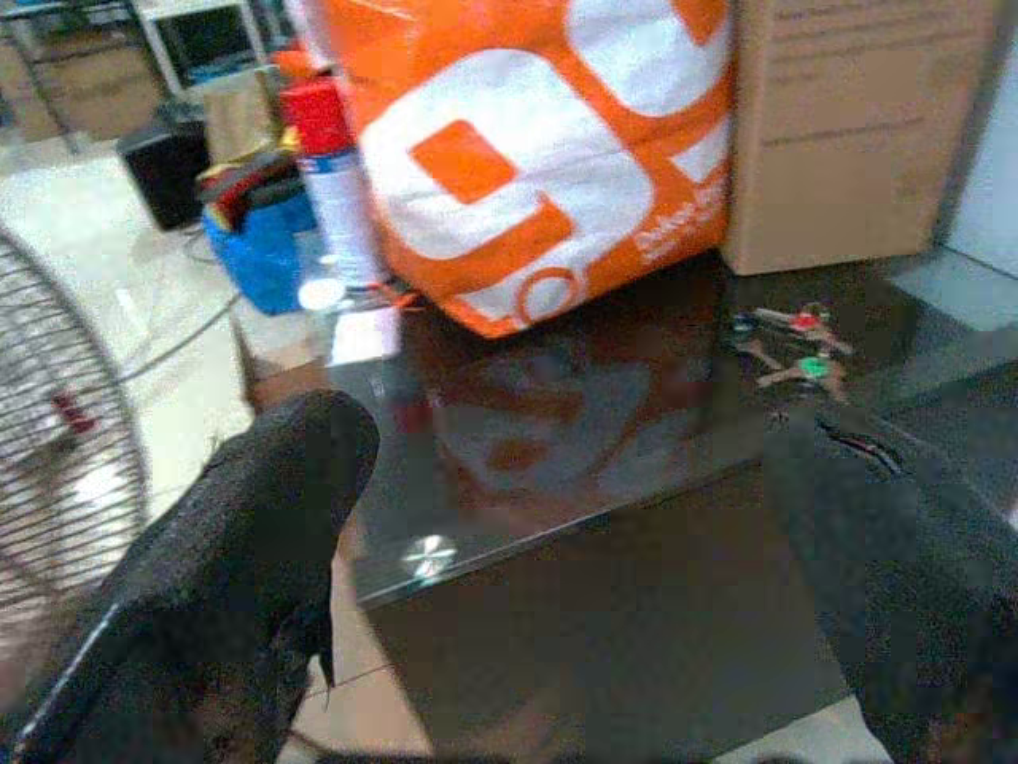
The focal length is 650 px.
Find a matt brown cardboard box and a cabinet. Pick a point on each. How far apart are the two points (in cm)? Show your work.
Matt brown cardboard box: at (850, 118), depth ≈ 48.6 cm
Cabinet: at (525, 479), depth ≈ 42.3 cm
Offset in the image plane ≈ 36.3 cm
Depth offset = 48.6 - 42.3 = 6.3 cm
Total distance = √(offset in the image plane² + depth offset²) = √(36.3² + 6.3²) = 36.8 cm
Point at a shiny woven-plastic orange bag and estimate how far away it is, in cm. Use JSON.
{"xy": [541, 144], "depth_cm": 45.4}
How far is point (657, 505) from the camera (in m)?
0.398
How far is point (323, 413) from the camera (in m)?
0.086
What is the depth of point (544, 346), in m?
0.524
